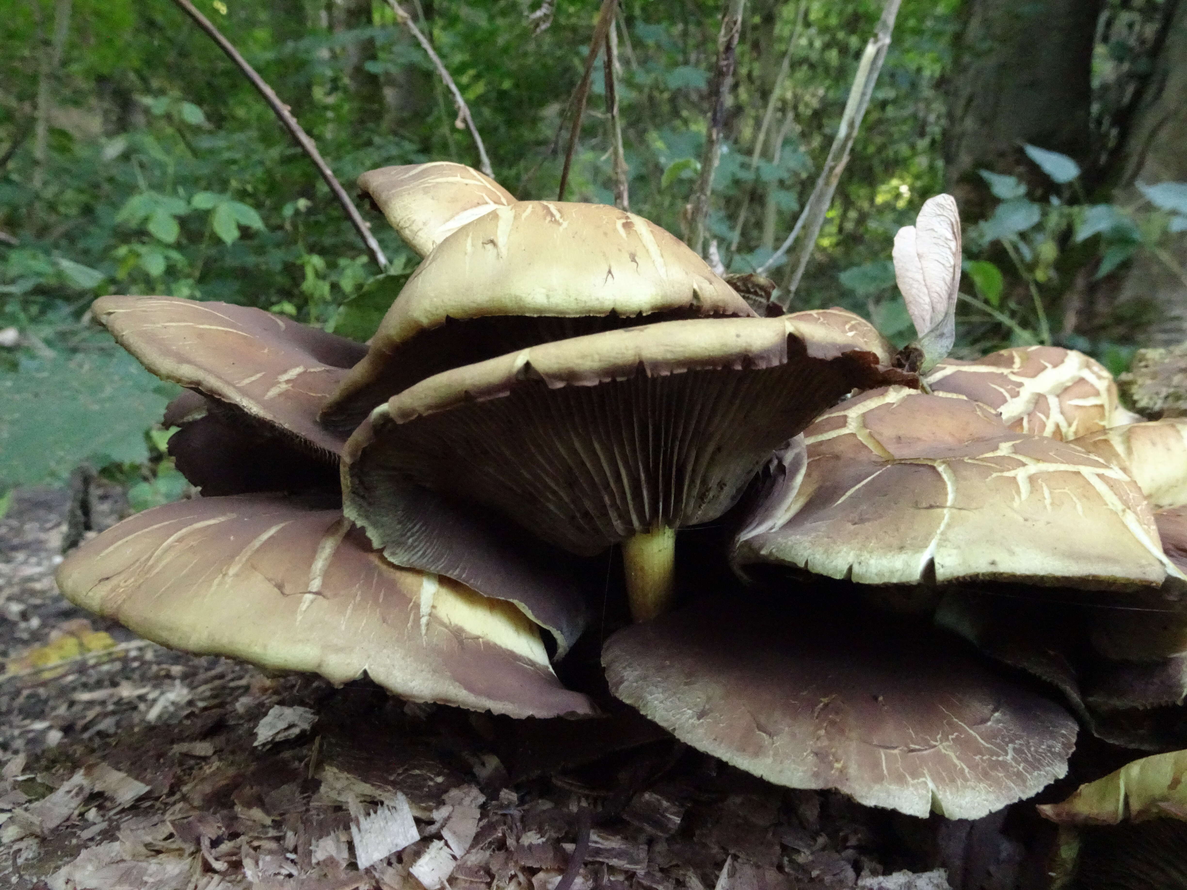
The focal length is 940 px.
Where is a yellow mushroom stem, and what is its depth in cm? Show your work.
Pixel: (649, 572)
Edge pixels: (647, 620), (655, 529)
Size in pixels = sqrt((655 - 647)^2 + (620 - 529)^2) = 91 px
Actual size: about 1.3 cm
Depth = focal length * actual size / size in pixels = 940 * 1.3 / 91 = 13.4 cm
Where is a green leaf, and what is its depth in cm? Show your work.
Pixel: (367, 306)
Edge pixels: (340, 335), (406, 273)
Size in pixels = sqrt((406 - 340)^2 + (335 - 273)^2) = 91 px
Actual size: about 1.8 cm
Depth = focal length * actual size / size in pixels = 940 * 1.8 / 91 = 18.6 cm
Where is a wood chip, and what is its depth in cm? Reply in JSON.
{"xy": [383, 832], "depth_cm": 13.0}
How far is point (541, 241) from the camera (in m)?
0.111
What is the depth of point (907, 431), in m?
0.135
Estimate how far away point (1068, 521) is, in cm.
10.8
